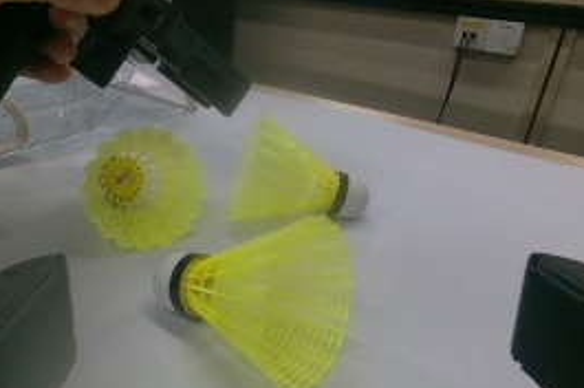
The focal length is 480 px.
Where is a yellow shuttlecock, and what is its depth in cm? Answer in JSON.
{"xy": [239, 278], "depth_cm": 17.6}
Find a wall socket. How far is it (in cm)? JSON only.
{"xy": [499, 36], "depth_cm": 130.8}
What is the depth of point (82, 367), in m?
0.18
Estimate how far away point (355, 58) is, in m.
1.56
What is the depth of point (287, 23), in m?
1.65
